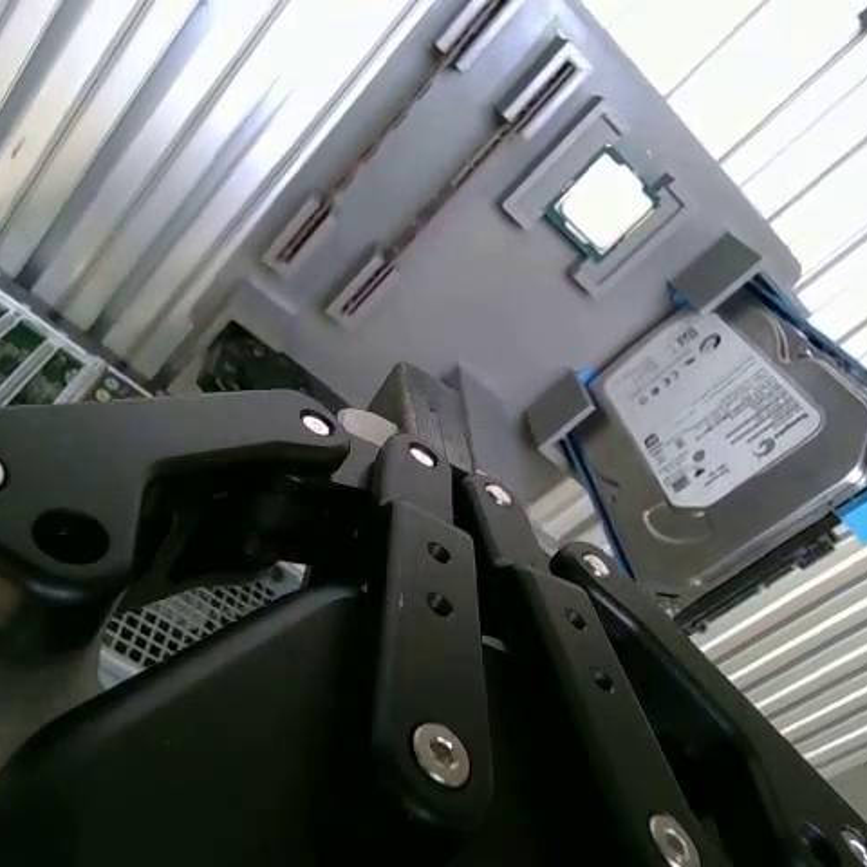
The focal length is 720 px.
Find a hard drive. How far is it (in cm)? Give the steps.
Location: (730, 434)
Opposite edges: (609, 528), (837, 359)
Span in the image = √((837 - 609)² + (528 - 359)²) = 284 px
Real span ≈ 10.2 cm
Depth = focal length · real span / span in the image = 720 · 10.2 / 284 = 25.9 cm
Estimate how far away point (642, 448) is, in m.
0.30
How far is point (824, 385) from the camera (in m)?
0.25
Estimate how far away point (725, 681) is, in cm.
10.1
